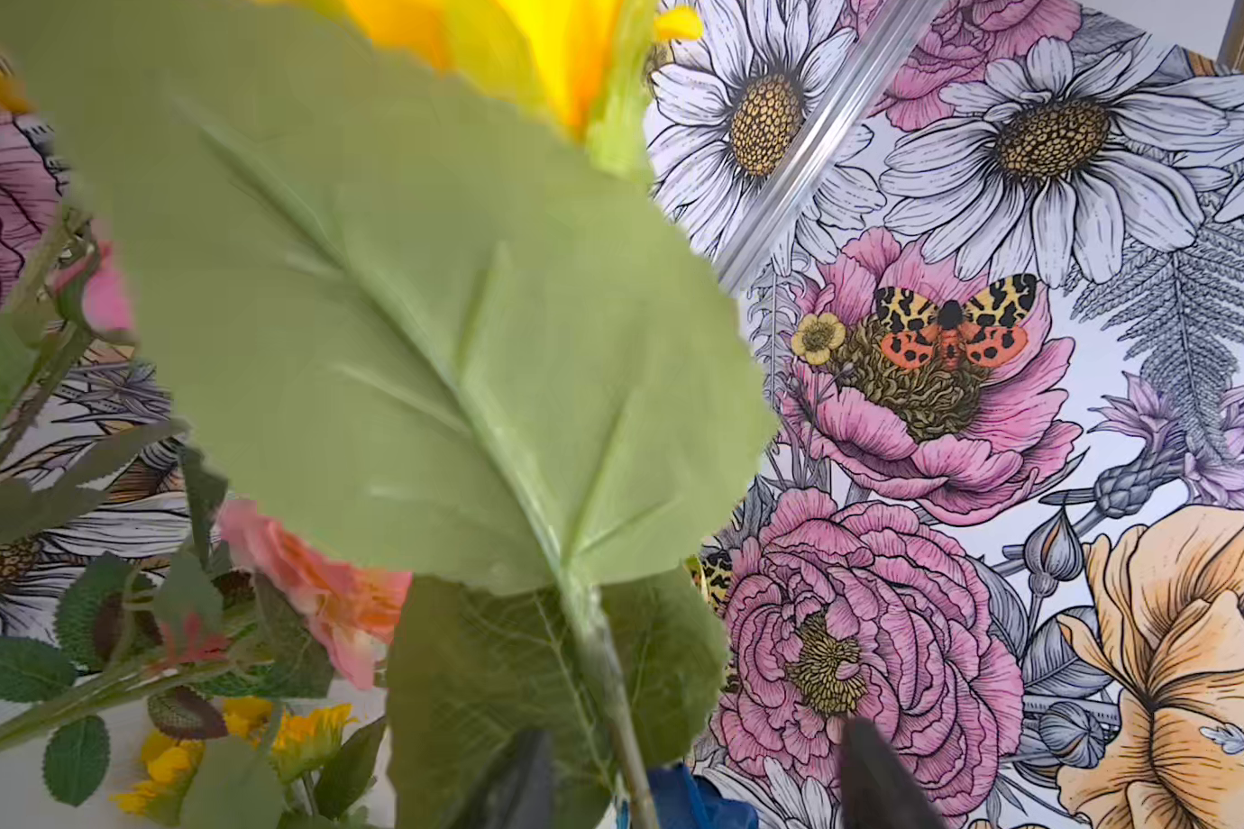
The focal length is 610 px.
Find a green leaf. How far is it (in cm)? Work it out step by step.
Position in the image: (78, 752)
Edge pixels: (76, 721), (76, 806)
Span in the image = 806 - 721 = 85 px
Actual span ~ 2.9 cm
Depth = focal length * actual span / span in the image = 610 * 2.9 / 85 = 20.8 cm
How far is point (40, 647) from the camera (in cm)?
21.3
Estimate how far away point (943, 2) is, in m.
0.650
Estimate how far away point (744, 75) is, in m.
0.598
